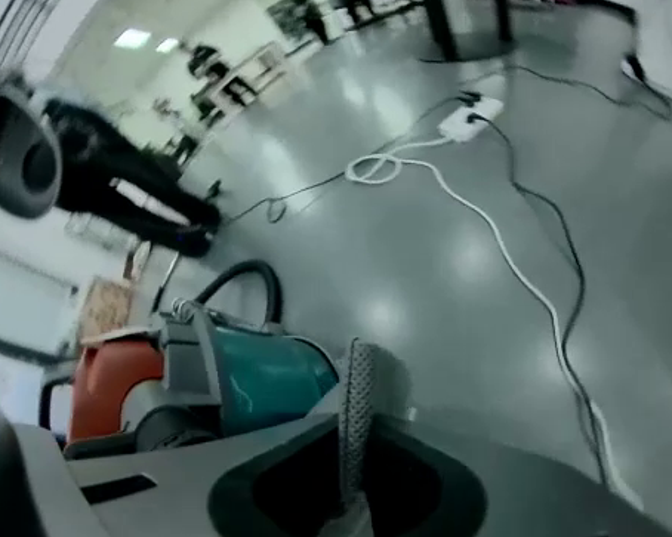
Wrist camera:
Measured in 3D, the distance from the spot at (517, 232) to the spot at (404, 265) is two hundred forty-six millimetres.
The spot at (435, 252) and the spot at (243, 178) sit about one thousand one hundred seventy-three millimetres from each other.
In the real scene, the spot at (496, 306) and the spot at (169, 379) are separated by four hundred seventy-three millimetres, point to point.
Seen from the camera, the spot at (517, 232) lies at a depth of three hundred seventy-nine millimetres.
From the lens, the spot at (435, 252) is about four hundred fifty-five millimetres away.
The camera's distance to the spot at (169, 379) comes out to one hundred fifty-one millimetres.
